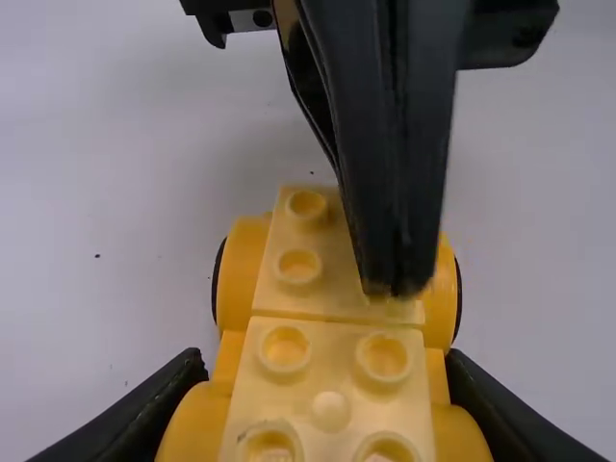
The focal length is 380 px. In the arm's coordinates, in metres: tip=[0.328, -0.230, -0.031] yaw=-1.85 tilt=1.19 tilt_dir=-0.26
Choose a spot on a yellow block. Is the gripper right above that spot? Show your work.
Yellow block: at (334, 392)
Where the gripper would land: (318, 371)
Gap right in the picture ≈ 0.004 m
Gap up in the picture ≈ -0.015 m
Picture right, in the arm's axes = (cos(yaw), sin(yaw)) = (cos(-1.85), sin(-1.85)) = (-0.276, -0.961)
Picture up, in the arm's axes = (-sin(yaw), cos(yaw)) = (0.961, -0.276)
Move = gap right * picture right + gap up * picture up = 0.004 * (-0.276, -0.961) + (-0.015) * (0.961, -0.276) = (-0.016, 0.000) m
Target = tip + move = (0.328, -0.230) + (-0.016, 0.000) = (0.312, -0.230) m
Distance to move = sqrt((-0.016)^2 + 0.000^2) = 0.016 m
Lined up (within 0.02 m)? 0.016 < 0.02, so yes
